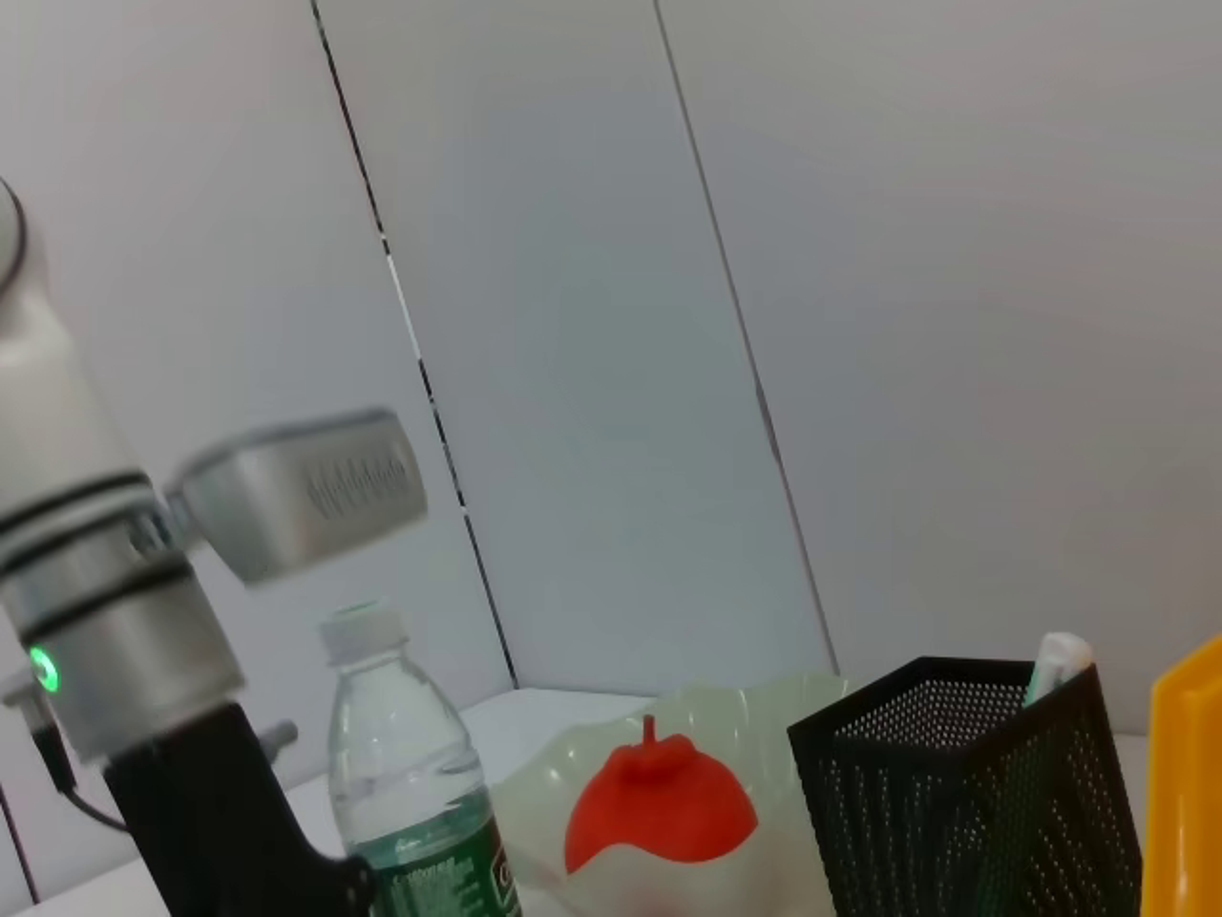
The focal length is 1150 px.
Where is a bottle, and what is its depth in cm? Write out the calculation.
Pixel: (409, 793)
Endpoints: (331, 791), (475, 750)
Size in the image = √((475 - 331)² + (791 - 750)²) = 150 px
Physical size ≈ 5.7 cm
Distance from the camera = focal length · physical size / size in the image = 1150 · 5.7 / 150 = 43.7 cm
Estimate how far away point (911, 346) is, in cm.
62.0
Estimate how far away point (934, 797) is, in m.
0.337
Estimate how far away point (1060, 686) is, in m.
0.356
